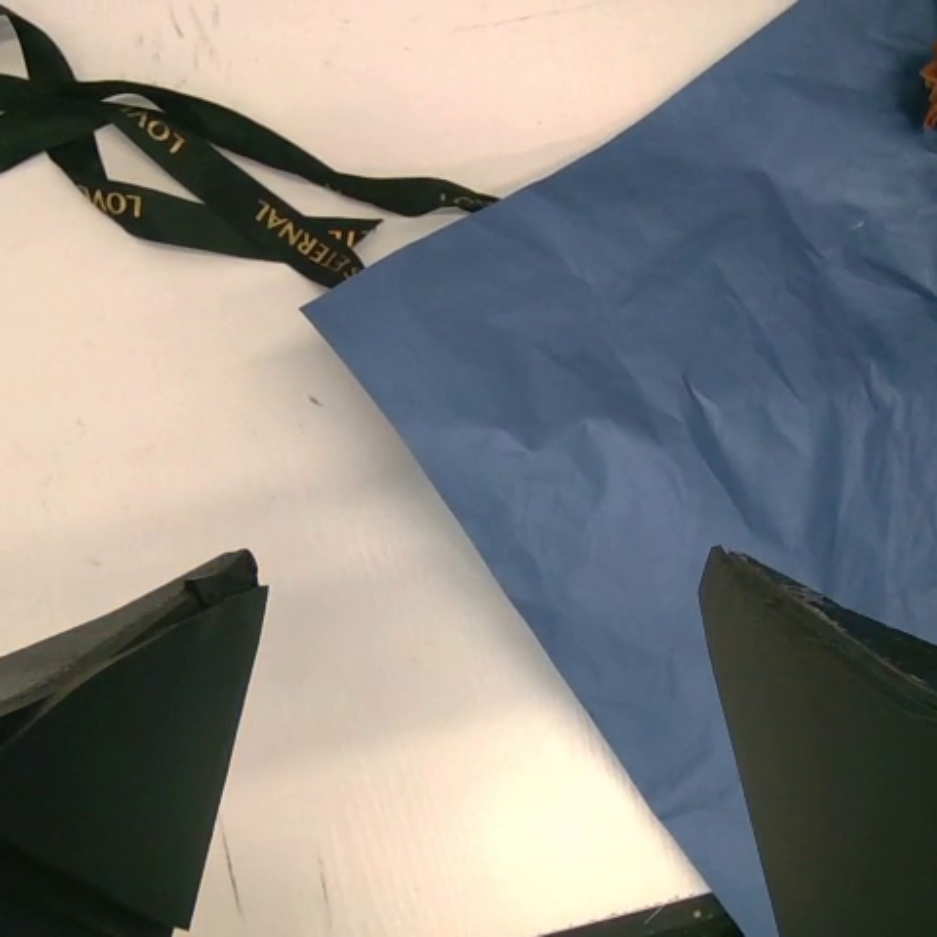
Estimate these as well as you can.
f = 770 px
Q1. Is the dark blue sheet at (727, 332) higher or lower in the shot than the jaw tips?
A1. higher

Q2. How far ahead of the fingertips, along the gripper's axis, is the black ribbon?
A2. about 29.4 centimetres

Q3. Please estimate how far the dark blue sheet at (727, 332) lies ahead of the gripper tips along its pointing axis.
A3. about 20.5 centimetres

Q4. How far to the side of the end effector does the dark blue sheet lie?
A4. 11.4 centimetres to the right

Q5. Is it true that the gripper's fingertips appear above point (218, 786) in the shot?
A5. yes

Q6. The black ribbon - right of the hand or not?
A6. no

